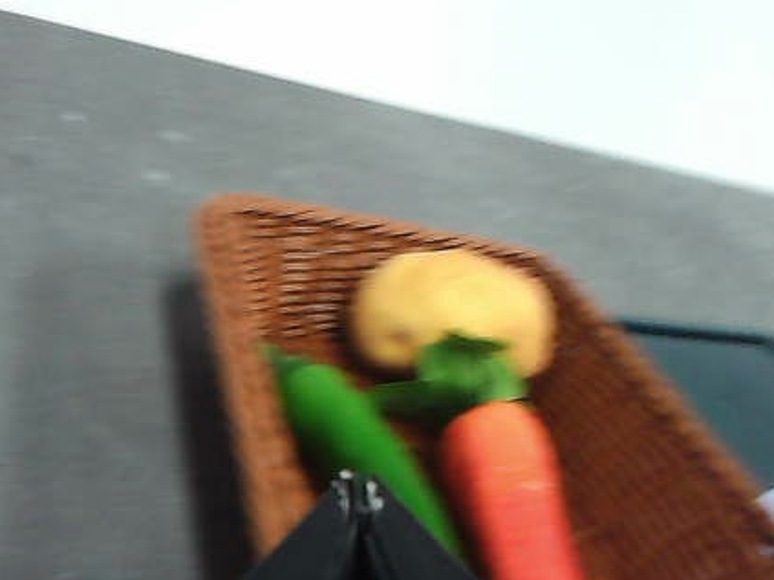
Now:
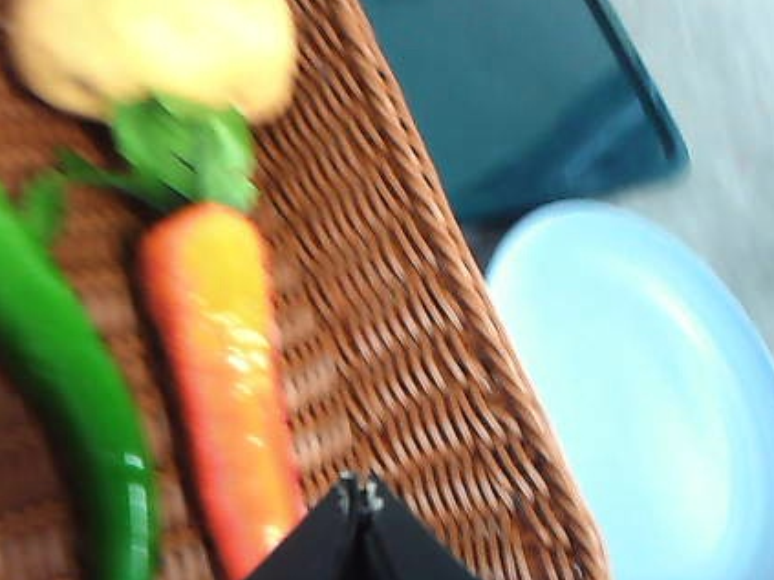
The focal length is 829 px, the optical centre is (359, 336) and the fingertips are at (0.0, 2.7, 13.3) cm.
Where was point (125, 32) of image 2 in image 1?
[431, 297]
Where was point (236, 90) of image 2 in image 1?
[510, 337]
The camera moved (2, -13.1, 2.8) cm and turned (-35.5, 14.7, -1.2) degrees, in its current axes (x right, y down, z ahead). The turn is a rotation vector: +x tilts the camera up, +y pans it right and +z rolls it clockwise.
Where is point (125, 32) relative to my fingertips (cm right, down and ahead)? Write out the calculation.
In image 1: (431, 297)
Lens distortion: small
Corrected for the turn = (431, 297) rotated by (35.5, -14.7, 1.2) degrees = (207, -325)
Parallax in y = -325 − 32 = -357 px
Pixels from centre = -325 − 336 = -661 px
Depth = (focal length × move down − pixels from centre × move ahead) ÷ parallax = (829 × (-13.1) − (-661) × 2.8) ÷ (-357) = (-10859.9 − (-1850.8)) ÷ (-357) = -9009.1 ÷ (-357) = 25.2 cm
Right of the camera = (x − centre x) × depth ÷ focal length = (125 − 359) × 25.2 ÷ 829 = -7.1 cm
Down from the camera = (y − centre y) × depth ÷ focal length = (32 − 336) × 25.2 ÷ 829 = -9.2 cm
Offset = (right, down, depth) − fingertips = (-7.1, -9.2, 25.2) − (0.0, 2.7, 13.3) = (-7.1, -11.9, 11.9) cm
Between the fingers? no
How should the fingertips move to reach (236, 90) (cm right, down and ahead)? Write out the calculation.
In image 1: (510, 337)
Lens distortion: small
Corrected for the turn = (510, 337) rotated by (35.5, -14.7, 1.2) degrees = (304, -250)
Parallax in y = -250 − 90 = -340 px
Pixels from centre = -250 − 336 = -586 px
Depth = (focal length × move down − pixels from centre × move ahead) ÷ parallax = (829 × (-13.1) − (-586) × 2.8) ÷ (-340) = (-10859.9 − (-1640.8)) ÷ (-340) = -9219.1 ÷ (-340) = 27.1 cm
Right of the camera = (x − centre x) × depth ÷ focal length = (236 − 359) × 27.1 ÷ 829 = -4.0 cm
Down from the camera = (y − centre y) × depth ÷ focal length = (90 − 336) × 27.1 ÷ 829 = -8.0 cm
Offset = (right, down, depth) − fingertips = (-4.0, -8.0, 27.1) − (0.0, 2.7, 13.3) = (-4.0, -10.7, 13.8) cm
Between the fingers? no
